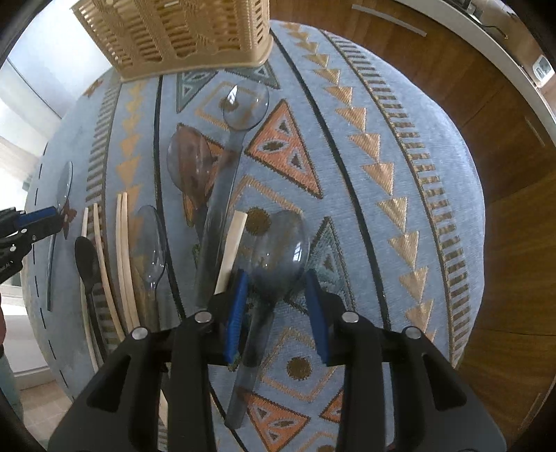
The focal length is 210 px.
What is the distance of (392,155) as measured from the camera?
0.479 ft

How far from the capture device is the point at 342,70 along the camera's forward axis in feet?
0.533

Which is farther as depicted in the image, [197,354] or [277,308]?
[277,308]

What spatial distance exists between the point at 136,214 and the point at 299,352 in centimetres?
15.4

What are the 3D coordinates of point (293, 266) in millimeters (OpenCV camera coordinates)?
(10, 25, 132)

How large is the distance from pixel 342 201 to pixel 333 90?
0.105m

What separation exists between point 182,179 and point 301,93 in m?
0.119

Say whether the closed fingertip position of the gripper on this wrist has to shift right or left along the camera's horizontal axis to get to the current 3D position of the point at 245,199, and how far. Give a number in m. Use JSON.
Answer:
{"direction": "left", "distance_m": 0.022}

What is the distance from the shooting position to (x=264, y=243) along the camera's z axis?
0.135 metres

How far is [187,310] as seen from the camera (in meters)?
0.127

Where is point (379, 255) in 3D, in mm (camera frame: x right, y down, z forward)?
(69, 19, 133)

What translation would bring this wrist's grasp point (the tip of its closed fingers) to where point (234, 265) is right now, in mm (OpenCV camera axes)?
(-28, -12, 3)

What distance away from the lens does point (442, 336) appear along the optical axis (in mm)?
120

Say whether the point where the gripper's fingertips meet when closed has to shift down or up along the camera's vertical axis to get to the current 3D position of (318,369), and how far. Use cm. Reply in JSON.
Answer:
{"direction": "down", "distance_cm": 6.0}

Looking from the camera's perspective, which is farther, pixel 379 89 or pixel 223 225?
pixel 379 89

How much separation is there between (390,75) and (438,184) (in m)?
0.129

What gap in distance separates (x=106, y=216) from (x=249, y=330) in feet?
0.483

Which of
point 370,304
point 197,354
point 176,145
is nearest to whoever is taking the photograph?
point 197,354

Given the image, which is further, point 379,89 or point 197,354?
point 379,89

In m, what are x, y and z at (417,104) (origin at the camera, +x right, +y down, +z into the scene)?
(0.142, -0.124, 0.157)

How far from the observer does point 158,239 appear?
135 mm

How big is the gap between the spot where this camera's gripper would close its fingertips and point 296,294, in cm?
1.3

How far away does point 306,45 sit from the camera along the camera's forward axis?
0.558 ft

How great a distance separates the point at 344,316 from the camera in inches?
2.97

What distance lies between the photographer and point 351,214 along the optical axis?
0.138 m

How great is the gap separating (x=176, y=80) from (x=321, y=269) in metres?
0.221

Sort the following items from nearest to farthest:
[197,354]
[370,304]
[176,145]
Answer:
[197,354] → [370,304] → [176,145]
